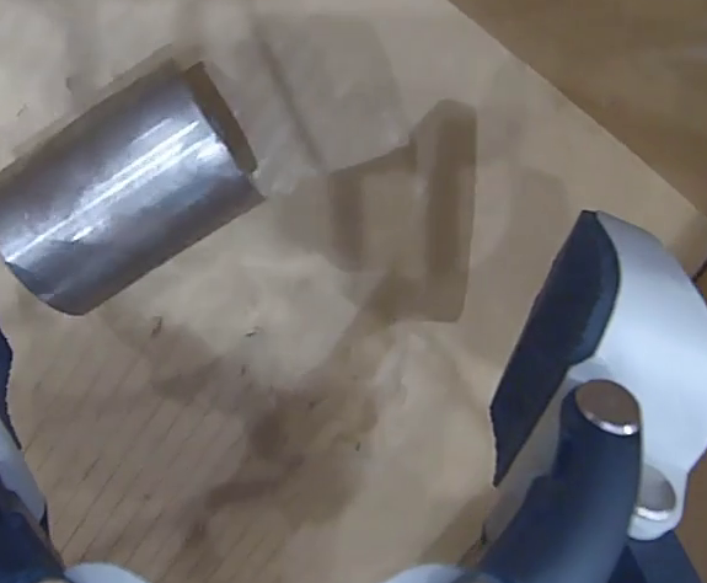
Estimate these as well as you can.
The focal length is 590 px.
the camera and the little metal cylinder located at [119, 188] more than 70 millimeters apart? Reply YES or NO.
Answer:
YES
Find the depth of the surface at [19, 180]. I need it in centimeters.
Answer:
11.4 centimeters
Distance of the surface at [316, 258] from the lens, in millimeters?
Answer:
169 millimeters
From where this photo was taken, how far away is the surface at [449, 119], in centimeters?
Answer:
16.0 centimeters
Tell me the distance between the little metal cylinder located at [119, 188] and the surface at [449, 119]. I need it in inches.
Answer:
3.5 inches
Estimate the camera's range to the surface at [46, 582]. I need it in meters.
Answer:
0.062 meters
